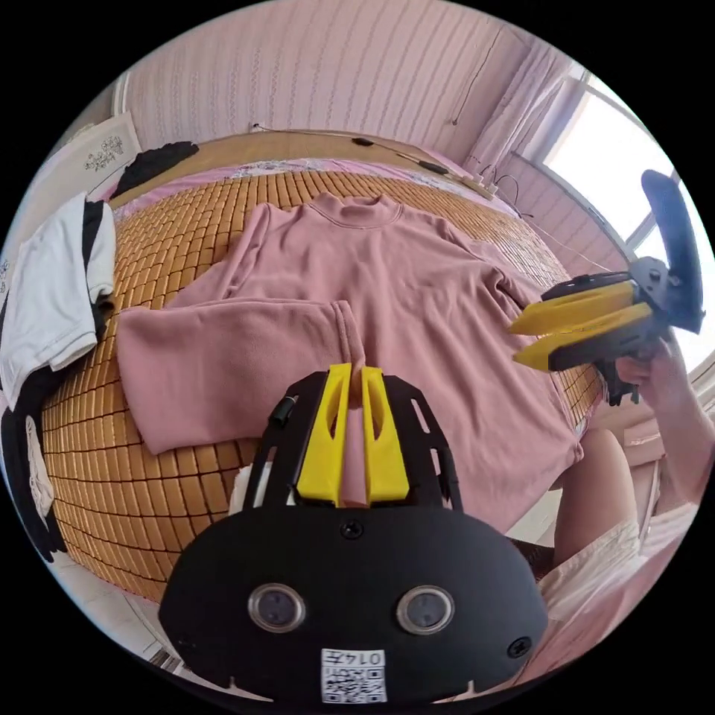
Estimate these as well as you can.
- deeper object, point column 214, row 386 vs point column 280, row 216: Point column 280, row 216
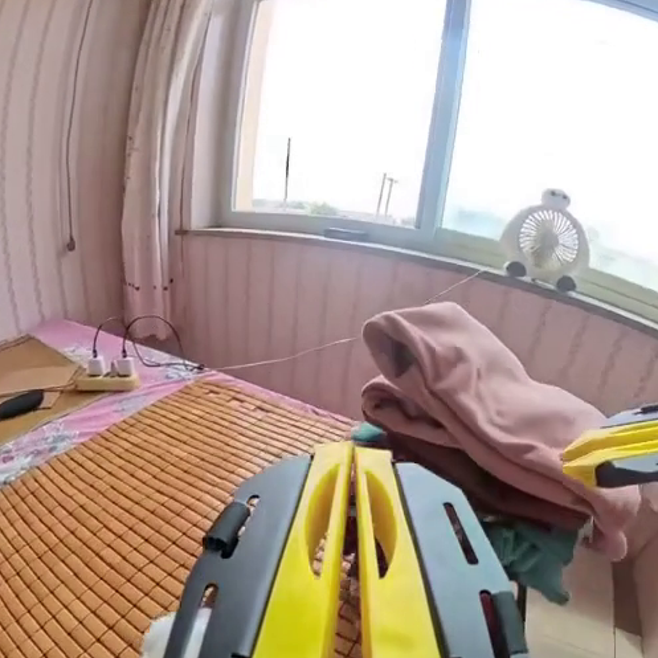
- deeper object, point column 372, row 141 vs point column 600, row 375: Point column 372, row 141
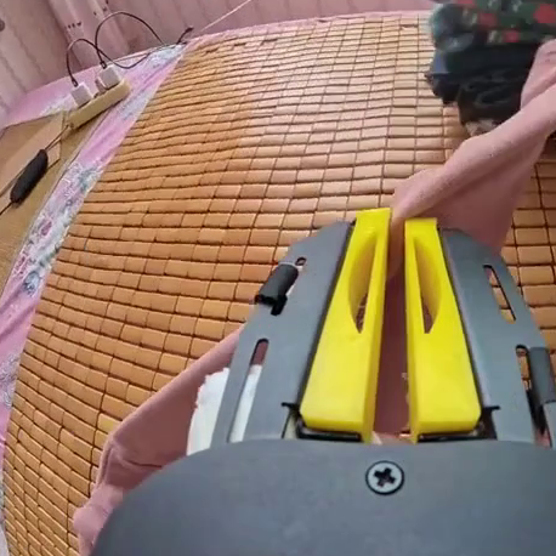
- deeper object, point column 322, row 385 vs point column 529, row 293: Point column 529, row 293
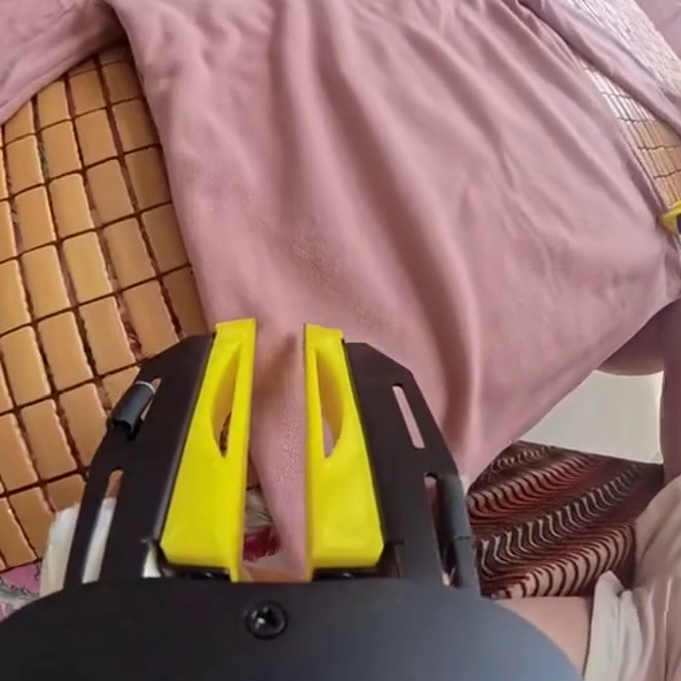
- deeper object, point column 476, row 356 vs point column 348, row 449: Point column 476, row 356
